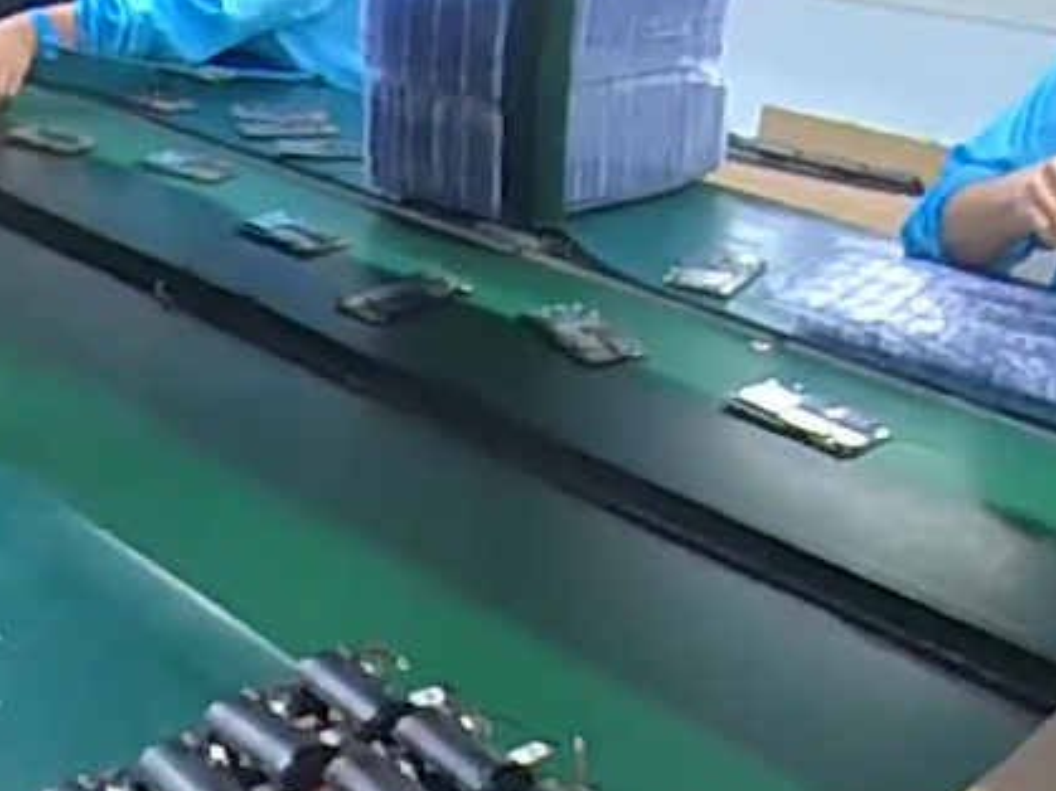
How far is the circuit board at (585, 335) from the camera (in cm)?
138.5
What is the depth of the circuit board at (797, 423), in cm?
123.4
